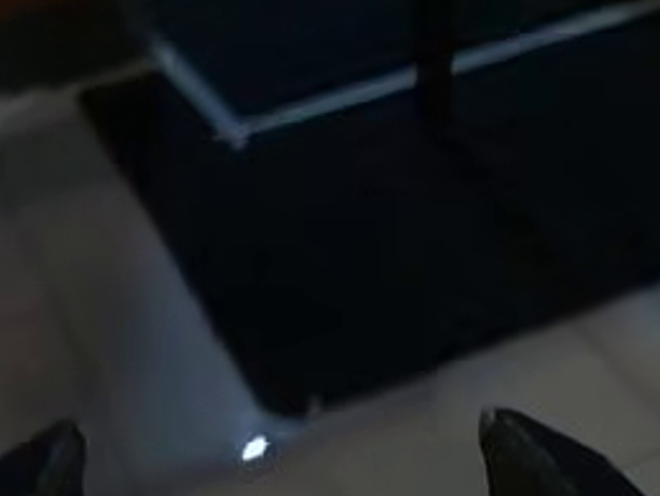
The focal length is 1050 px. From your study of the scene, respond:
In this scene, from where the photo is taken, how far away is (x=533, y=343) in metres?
1.14

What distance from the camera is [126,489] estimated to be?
1.01 m

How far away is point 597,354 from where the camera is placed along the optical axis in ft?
3.71

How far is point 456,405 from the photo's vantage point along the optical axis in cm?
108.0

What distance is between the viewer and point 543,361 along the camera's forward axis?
3.684 feet

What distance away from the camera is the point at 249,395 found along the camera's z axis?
3.612 feet
